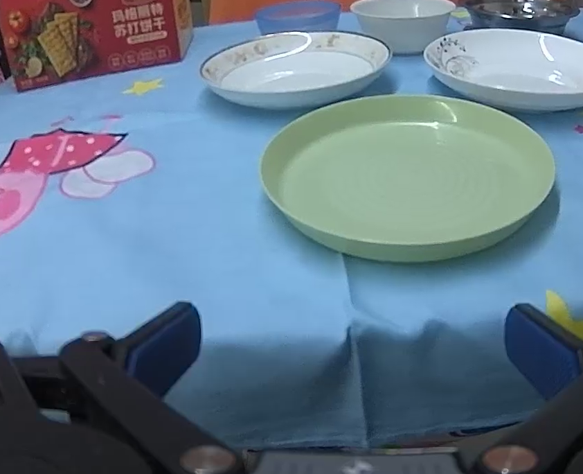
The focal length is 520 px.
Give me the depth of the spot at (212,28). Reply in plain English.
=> Relative to the camera, the spot at (212,28) sits at a depth of 27.2 in.
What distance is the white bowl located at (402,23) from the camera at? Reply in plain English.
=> The white bowl located at (402,23) is at a depth of 18.7 in.
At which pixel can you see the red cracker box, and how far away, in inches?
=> (97,19), 21.1 in
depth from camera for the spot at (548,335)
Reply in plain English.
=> The camera sees the spot at (548,335) at a depth of 4.3 in.
